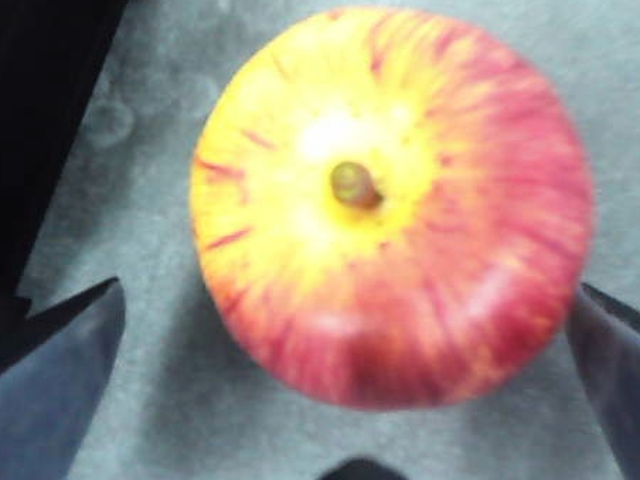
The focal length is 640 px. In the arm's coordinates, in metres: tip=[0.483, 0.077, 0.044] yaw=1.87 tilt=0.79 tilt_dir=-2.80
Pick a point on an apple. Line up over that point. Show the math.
Apple: pixel (392, 206)
Spot straight below the gripper: (352, 295)
Gap right in the picture ≈ 0.008 m
Gap up in the picture ≈ 0.005 m
Picture right, in the arm's axes = (cos(yaw), sin(yaw)) = (cos(1.87), sin(1.87)) = (-0.295, 0.956)
Picture up, in the arm's axes = (-sin(yaw), cos(yaw)) = (-0.956, -0.295)
Move = gap right * picture right + gap up * picture up = 0.008 * (-0.295, 0.956) + 0.005 * (-0.956, -0.295) = (-0.007, 0.006) m
Target = tip + move = (0.483, 0.077) + (-0.007, 0.006) = (0.476, 0.083) m
Length of the move = sqrt((-0.007)^2 + 0.006^2) = 0.009 m
Lined up before the move (within 0.02 m)? 0.009 < 0.02, so yes
